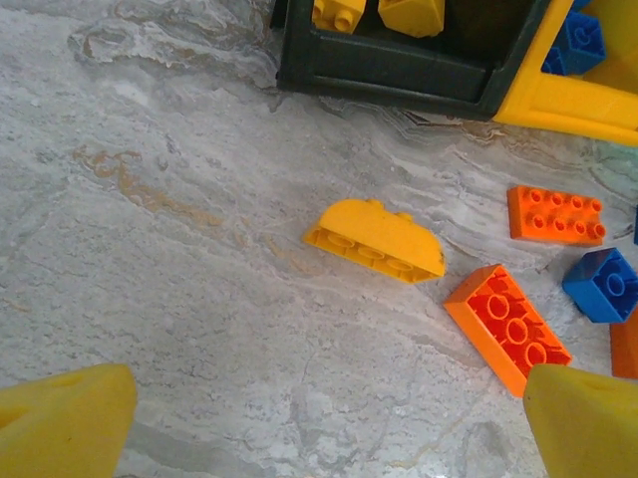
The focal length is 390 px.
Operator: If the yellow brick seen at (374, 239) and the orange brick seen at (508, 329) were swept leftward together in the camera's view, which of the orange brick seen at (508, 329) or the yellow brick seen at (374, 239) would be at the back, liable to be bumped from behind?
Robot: the orange brick
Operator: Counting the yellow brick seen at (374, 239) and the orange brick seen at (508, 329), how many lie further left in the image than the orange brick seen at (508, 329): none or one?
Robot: one
